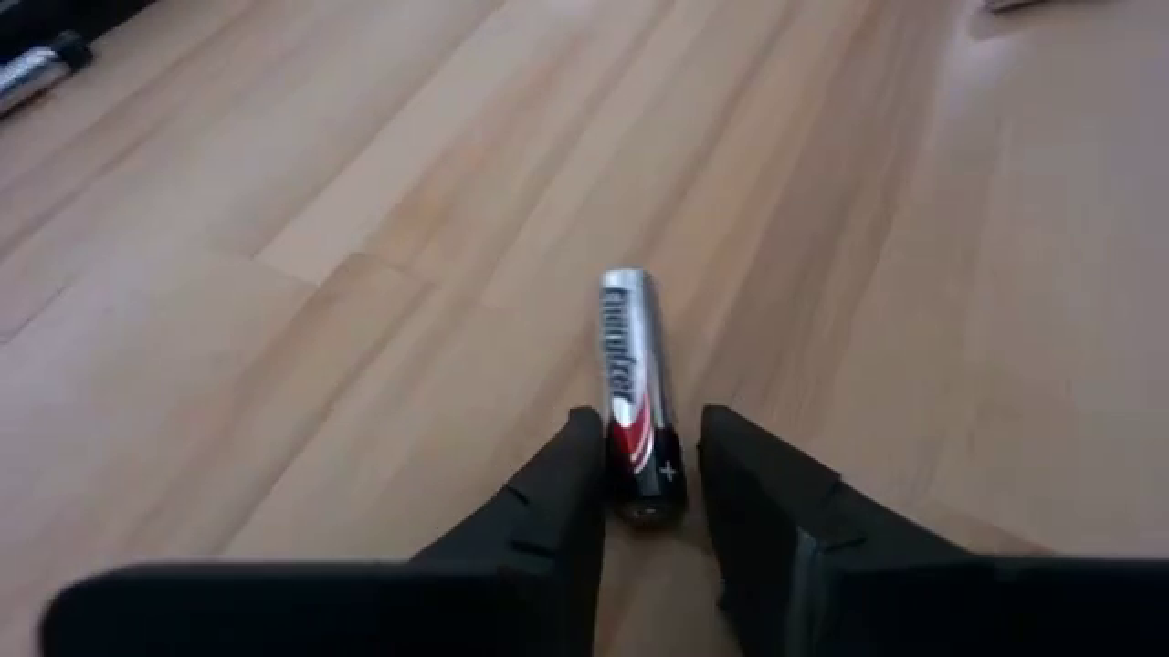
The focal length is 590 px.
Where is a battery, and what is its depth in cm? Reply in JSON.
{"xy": [631, 395], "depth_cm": 11.1}
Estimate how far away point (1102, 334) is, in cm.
12.2
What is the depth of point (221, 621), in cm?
3.7
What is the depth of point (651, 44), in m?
0.19
